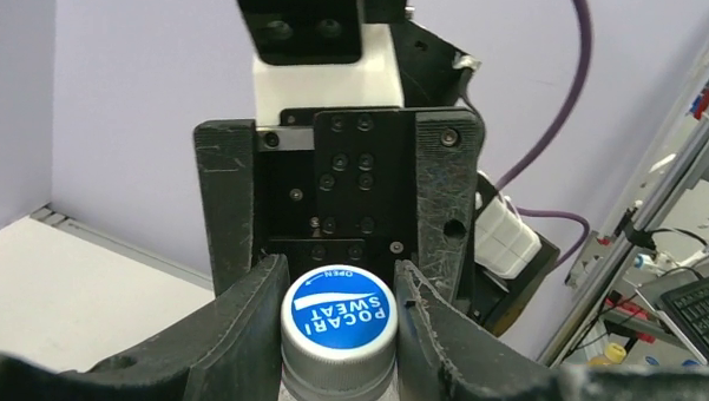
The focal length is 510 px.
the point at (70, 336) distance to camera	79 centimeters
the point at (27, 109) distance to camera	89 centimeters
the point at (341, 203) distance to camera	20 centimeters
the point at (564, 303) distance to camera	94 centimeters
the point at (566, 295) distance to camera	93 centimeters
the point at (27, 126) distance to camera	91 centimeters
